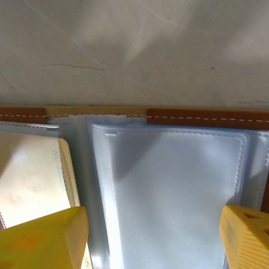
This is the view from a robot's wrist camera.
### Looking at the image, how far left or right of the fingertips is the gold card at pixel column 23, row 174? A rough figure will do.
6 cm left

